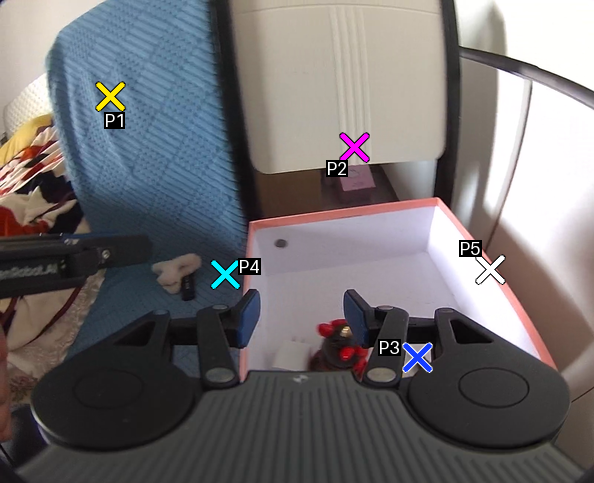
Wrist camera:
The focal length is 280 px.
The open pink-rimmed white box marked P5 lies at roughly 261 mm from the camera.
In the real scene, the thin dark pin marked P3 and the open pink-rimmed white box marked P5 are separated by 136 mm, point to point.
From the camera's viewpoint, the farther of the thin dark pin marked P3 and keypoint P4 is keypoint P4.
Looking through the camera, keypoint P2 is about 363 mm away.
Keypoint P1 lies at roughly 311 mm from the camera.
